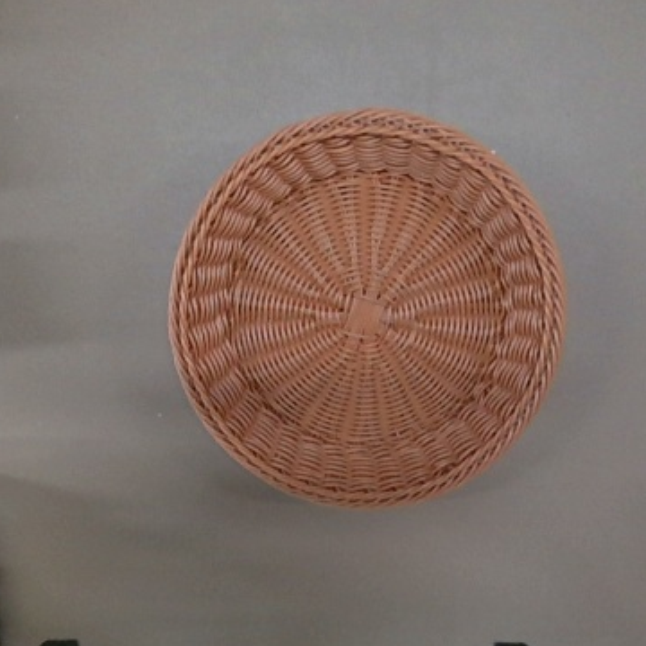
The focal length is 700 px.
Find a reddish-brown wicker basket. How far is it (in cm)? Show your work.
Position in the image: (365, 322)
Edges: (263, 476), (473, 141)
Size in the image = sqrt((473 - 263)^2 + (476 - 141)^2) = 395 px
Real size ≈ 29.0 cm
Distance = focal length * real size / size in the image = 700 * 29.0 / 395 = 51.4 cm
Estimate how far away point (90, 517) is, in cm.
62.2
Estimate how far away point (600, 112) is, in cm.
52.7
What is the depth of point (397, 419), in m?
0.579
